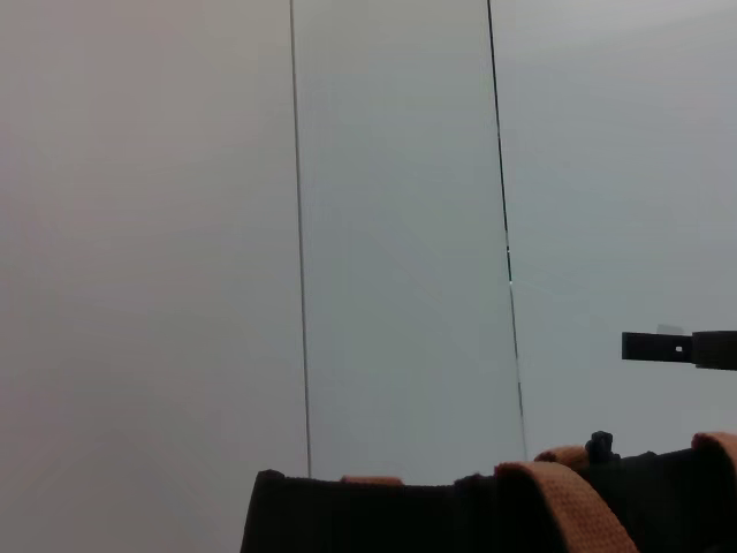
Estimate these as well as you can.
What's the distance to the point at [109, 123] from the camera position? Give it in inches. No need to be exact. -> Its depth is about 21 in.
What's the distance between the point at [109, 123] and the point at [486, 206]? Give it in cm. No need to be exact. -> Best guess: 59 cm.
